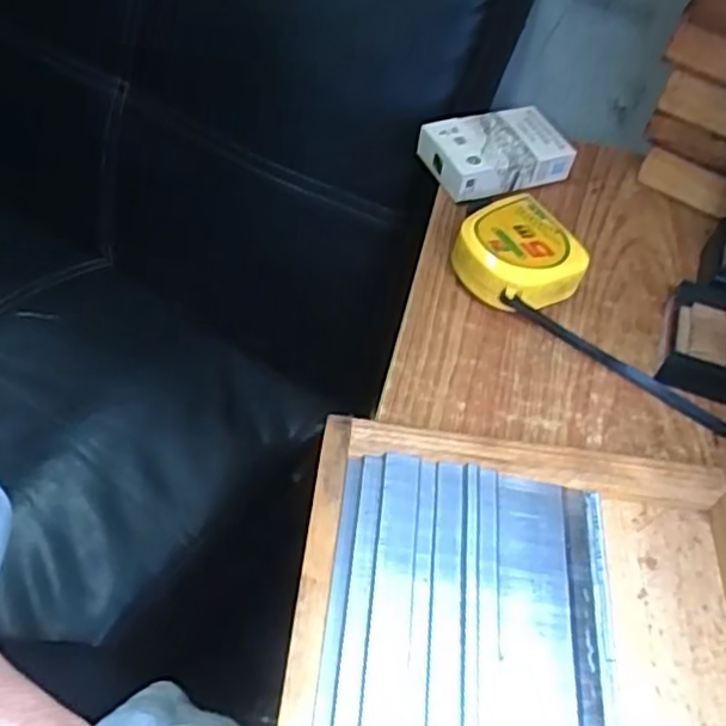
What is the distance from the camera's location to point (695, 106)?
1.540 ft

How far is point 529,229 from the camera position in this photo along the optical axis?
16.96 inches

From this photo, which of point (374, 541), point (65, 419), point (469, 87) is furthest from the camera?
point (65, 419)

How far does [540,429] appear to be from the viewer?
38.8 cm

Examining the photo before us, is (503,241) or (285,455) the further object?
(285,455)

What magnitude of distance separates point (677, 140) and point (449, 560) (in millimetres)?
331

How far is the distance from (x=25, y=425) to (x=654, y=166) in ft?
2.040

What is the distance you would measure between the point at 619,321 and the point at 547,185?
120mm

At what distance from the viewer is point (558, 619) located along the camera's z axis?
1.038 feet

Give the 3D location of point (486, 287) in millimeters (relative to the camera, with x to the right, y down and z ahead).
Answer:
(69, -42, 418)

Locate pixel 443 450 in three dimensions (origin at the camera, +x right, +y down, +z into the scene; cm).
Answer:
(3.7, 4.0, 34.6)

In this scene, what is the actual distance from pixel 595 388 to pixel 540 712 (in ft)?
0.578

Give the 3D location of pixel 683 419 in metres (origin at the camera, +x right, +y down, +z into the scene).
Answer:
(0.170, 0.030, 0.399)

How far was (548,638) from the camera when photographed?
0.310m

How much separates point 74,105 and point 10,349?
0.297 m

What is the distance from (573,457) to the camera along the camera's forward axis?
346 millimetres

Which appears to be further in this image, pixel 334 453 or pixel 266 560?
pixel 266 560

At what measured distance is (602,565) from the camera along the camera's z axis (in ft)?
1.107

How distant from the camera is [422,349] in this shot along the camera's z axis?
0.410 m

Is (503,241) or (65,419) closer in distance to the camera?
(503,241)

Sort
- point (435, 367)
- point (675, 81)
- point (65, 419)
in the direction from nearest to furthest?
point (435, 367), point (675, 81), point (65, 419)

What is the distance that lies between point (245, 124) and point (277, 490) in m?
0.436

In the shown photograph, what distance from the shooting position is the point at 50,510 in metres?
0.708
